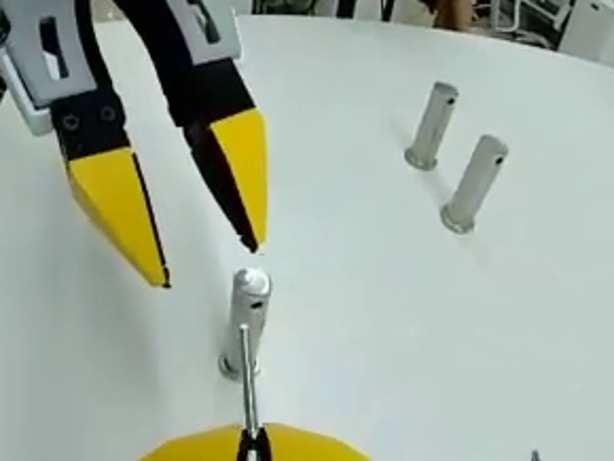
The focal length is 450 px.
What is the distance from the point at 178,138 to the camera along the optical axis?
0.306 meters

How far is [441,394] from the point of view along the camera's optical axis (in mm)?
202

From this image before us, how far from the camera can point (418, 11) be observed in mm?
2073

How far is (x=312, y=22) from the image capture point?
0.524 metres

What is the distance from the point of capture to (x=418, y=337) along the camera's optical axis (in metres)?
0.223

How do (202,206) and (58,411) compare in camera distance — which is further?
(202,206)

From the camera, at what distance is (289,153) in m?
0.314

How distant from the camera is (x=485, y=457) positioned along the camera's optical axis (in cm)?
18.1

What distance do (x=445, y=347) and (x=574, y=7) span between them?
3.461 metres

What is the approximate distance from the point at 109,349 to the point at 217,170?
101 millimetres

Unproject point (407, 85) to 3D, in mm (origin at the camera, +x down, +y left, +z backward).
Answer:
(-145, -106, -433)

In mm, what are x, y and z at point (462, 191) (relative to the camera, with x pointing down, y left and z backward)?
(-24, -100, -274)

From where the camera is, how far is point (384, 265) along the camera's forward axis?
0.255m

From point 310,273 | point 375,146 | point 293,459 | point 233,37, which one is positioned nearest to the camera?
point 293,459

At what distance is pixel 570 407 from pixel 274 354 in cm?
17.0

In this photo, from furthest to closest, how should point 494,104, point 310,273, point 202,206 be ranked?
point 494,104, point 202,206, point 310,273

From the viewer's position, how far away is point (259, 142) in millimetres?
154

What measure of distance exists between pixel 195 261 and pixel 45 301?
3.24 inches

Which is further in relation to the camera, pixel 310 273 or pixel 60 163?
pixel 60 163

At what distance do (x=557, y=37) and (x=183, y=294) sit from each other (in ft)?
11.837

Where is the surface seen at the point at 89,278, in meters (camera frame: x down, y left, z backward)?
(0.025, 0.111, -0.210)

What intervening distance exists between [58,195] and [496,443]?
0.283 m

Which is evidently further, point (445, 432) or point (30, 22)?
point (445, 432)
